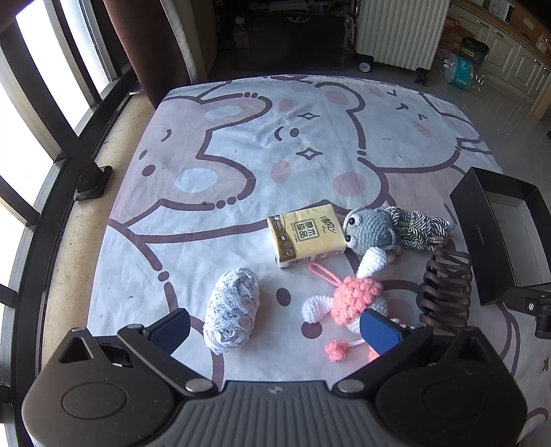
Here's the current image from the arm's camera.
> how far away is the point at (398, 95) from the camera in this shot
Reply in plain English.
Along the camera's viewing axis, the point at (398, 95) is 433 millimeters out.
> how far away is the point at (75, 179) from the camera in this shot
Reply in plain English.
Along the camera's viewing axis, the point at (75, 179) is 343 millimeters out.
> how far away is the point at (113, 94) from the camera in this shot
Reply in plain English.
Along the camera's viewing axis, the point at (113, 94) is 421 millimeters out.
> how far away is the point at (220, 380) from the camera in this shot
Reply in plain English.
Along the camera's viewing axis, the point at (220, 380) is 232 millimeters out.
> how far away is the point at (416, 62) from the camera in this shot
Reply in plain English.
Along the camera's viewing axis, the point at (416, 62) is 713 millimeters out.
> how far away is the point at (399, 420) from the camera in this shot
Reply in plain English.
Along the camera's viewing axis, the point at (399, 420) is 44 millimeters out.
